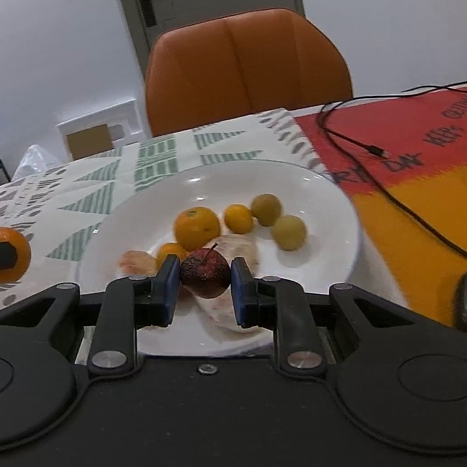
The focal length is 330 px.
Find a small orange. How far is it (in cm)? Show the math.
Position in the image: (196, 226)
Edges: (175, 236), (218, 218)
Span in the image = sqrt((218 - 175)^2 + (236 - 218)^2) = 47 px
True span: about 3.6 cm
Distance from the camera = focal length * true span / span in the image = 330 * 3.6 / 47 = 25.3 cm
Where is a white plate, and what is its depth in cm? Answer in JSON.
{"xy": [142, 222], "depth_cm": 29.1}
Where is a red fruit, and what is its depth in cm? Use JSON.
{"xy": [204, 270], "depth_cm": 12.5}
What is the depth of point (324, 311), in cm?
8.4
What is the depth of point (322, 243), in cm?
22.2
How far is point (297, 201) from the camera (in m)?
0.265
